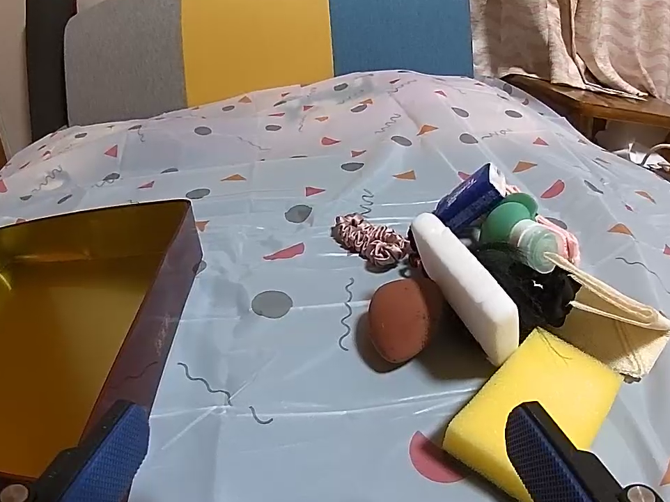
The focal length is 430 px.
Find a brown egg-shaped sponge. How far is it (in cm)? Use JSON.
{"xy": [400, 324], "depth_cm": 25.5}
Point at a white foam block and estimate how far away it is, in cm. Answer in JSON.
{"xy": [466, 289], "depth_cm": 22.7}
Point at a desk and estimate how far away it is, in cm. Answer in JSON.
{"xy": [302, 488], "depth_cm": 19.7}
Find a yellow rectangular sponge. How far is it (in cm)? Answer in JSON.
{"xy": [543, 375], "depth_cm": 20.8}
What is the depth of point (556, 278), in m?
0.268
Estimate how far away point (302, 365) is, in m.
0.267
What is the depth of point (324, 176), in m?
0.517
